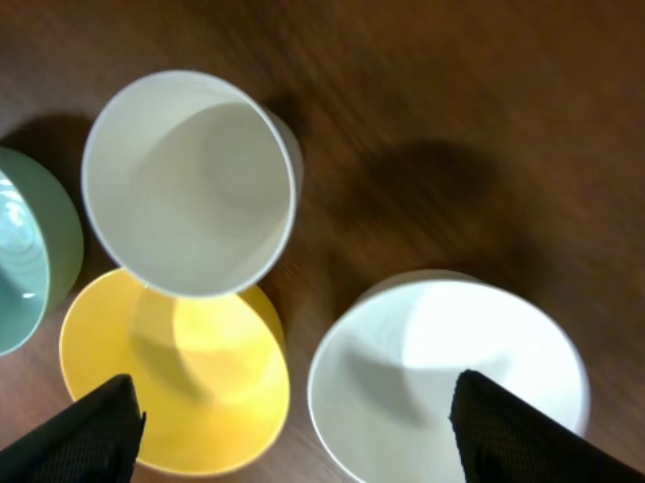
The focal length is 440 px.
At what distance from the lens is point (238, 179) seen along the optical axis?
0.224 m

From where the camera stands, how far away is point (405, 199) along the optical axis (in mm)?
219

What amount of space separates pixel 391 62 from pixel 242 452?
0.209 metres

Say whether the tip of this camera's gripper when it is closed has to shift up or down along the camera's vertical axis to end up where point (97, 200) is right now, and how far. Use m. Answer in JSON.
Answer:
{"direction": "up", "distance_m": 0.049}

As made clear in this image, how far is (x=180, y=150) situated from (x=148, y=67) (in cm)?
5.1

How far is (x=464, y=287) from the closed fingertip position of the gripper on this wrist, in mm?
108

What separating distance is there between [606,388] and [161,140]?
255mm

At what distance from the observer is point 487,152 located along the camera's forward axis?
0.686ft

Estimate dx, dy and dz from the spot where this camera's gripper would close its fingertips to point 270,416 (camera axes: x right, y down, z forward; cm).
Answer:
(-2.2, 5.9, 13.4)

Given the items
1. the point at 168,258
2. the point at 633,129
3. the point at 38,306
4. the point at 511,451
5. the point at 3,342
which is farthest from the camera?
the point at 38,306

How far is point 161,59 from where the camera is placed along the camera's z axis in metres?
0.215

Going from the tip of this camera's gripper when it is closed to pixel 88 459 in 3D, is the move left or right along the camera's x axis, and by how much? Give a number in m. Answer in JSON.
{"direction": "left", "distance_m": 0.034}

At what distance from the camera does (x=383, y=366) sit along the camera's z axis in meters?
0.242

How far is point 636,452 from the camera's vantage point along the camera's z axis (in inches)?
9.51

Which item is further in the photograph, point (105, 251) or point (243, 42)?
point (105, 251)

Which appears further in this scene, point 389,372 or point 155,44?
point 389,372

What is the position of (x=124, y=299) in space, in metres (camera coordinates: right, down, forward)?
(-0.108, 0.032, 0.232)

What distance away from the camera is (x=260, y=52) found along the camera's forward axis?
20.9cm

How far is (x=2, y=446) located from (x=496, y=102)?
1.286 feet

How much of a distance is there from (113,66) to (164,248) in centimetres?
11.2

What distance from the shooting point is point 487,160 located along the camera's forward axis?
0.689 ft

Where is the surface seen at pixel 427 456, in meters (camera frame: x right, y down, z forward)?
(0.055, 0.113, 0.230)

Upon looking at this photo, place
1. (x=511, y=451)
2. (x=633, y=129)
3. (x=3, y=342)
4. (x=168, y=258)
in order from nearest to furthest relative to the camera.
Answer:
(x=511, y=451)
(x=168, y=258)
(x=633, y=129)
(x=3, y=342)

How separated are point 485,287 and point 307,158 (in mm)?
104

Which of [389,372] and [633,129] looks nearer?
[633,129]

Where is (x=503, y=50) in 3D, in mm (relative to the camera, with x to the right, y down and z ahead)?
(80, -85, 197)

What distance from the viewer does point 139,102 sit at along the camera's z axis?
15.2 centimetres
